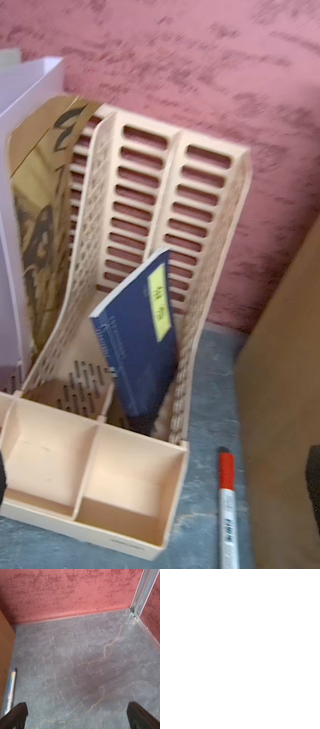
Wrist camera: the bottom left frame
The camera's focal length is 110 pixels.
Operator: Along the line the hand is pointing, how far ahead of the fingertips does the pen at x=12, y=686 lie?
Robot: Still 0.125 m.
